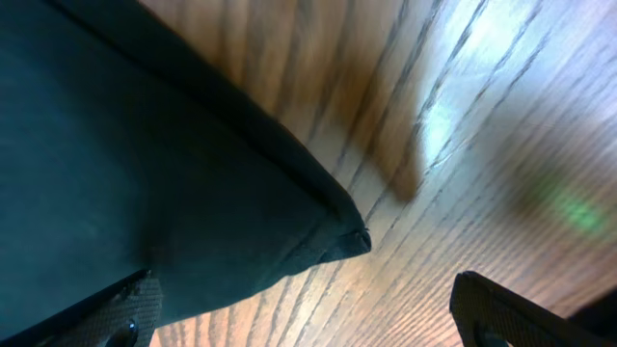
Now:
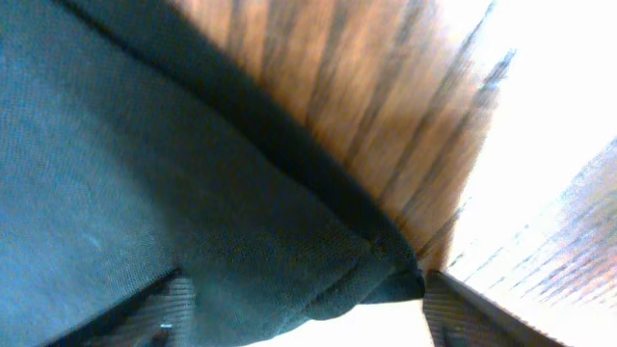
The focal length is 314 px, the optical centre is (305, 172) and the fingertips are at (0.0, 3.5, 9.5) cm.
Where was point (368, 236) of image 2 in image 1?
[325, 201]
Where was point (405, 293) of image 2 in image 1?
[354, 250]
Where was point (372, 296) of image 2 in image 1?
[327, 255]
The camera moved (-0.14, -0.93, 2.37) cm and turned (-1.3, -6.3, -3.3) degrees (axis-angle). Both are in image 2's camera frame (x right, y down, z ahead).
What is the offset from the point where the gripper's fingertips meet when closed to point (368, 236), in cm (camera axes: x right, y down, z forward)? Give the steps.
Match in image 1: (325, 201)
Lens distortion: small
With the camera's turn undone = (325, 201) rotated by (1.3, 6.3, 3.3) degrees = (358, 196)
Parallax in y = 196 − 236 = -40 px
Pixels from centre = 196 − 172 = 24 px
Depth = (focal length × move down − pixels from centre × move ahead) / parallax = (314 × (-0.93) − 24 × 2.37) / (-40) = (-292.02 − 56.88) / (-40) = -348.9 / (-40) = 8.7 cm
Right of the camera = (x − centre x) × depth / focal length = (368 − 305) × 8.7 / 314 = 1.7 cm
Down from the camera = (y − centre y) × depth / focal length = (236 − 172) × 8.7 / 314 = 1.8 cm
Offset = (right, down, depth) − fingertips = (1.7, 1.8, 8.7) − (0.0, 3.5, 9.5) = (1.7, -1.7, -0.8) cm
Would closing now pinch that exact spot? no
